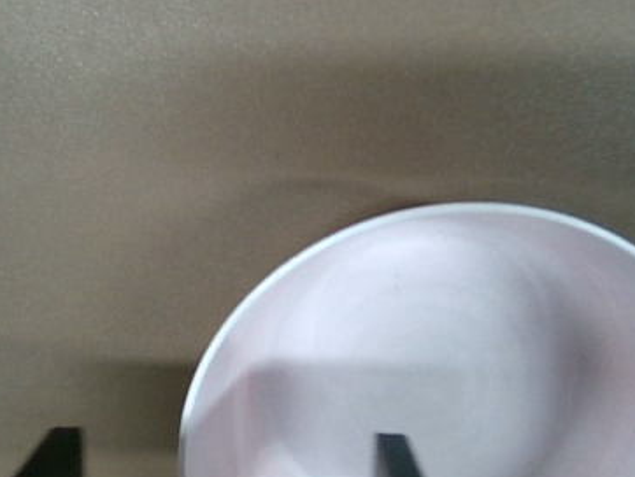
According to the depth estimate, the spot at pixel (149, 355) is 0.185 metres from the camera.
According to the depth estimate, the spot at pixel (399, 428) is 0.183 metres from the camera.
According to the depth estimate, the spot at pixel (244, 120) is 0.170 metres from the camera.
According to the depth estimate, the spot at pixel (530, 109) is 0.171 metres from the camera.
